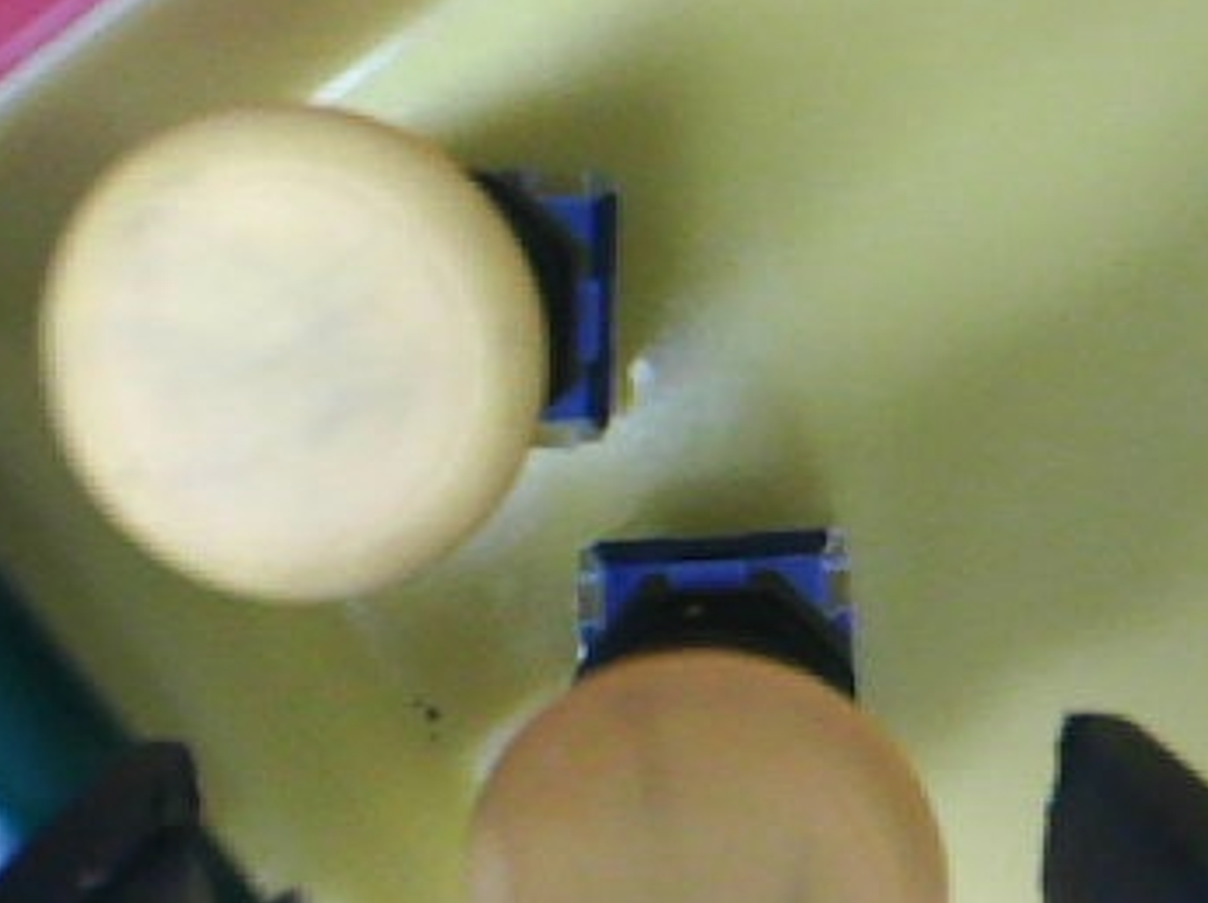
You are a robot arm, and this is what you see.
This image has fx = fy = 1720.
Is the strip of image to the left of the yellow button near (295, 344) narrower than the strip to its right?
yes

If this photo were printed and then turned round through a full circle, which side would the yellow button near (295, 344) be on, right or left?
left

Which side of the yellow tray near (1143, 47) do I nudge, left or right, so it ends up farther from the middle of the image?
left

